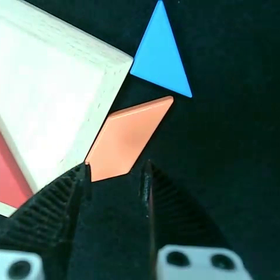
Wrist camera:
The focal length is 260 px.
Set the gripper width for the orange parallelogram near column 127, row 137: how wide is it?
Answer: 0.026 m.
real length of the orange parallelogram near column 127, row 137?
Answer: 0.055 m.
camera to the light blue triangle near column 162, row 58 distance pls
Answer: 0.126 m.
